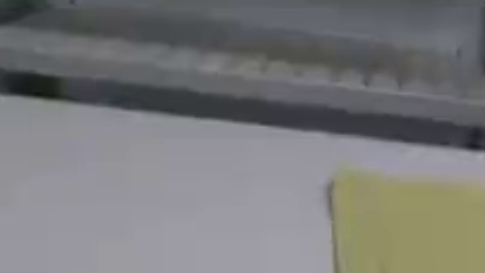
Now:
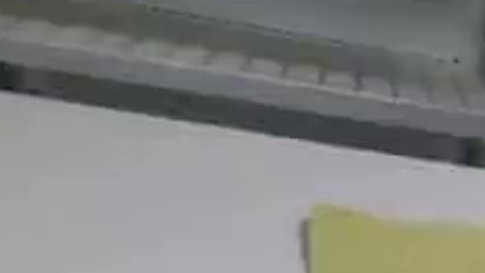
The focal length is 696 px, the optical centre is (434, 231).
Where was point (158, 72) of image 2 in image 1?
[188, 77]
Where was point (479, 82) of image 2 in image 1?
[480, 73]
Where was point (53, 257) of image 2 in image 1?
[126, 221]
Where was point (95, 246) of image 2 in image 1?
[155, 213]
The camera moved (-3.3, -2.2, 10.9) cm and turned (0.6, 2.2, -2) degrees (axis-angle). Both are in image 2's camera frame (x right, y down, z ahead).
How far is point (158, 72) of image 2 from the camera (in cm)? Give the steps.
Same point in image 1: (188, 77)
Lens distortion: small
Corrected for the turn = (188, 77) rotated by (-0.6, -2.2, 2) degrees = (164, 73)
Disparity in x = 164 - 158 = 6 px, too small to triangulate
Depth by eye ~ 99.3 cm
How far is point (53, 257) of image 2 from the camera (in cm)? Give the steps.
Same point in image 1: (126, 221)
Lens distortion: small
Corrected for the turn = (126, 221) rotated by (-0.6, -2.2, 2) degrees = (94, 217)
Disparity in x = 94 - 53 = 41 px
Pixels from centre = 94 - 434 = -340 px
Depth = (focal length * move right - pixels from centre * move ahead) / disparity = (696 * (-3.3) - (-340) * 10.9) / 41 = (-2296.8 - (-3706)) / 41 = 1409.2 / 41 = 34.4 cm
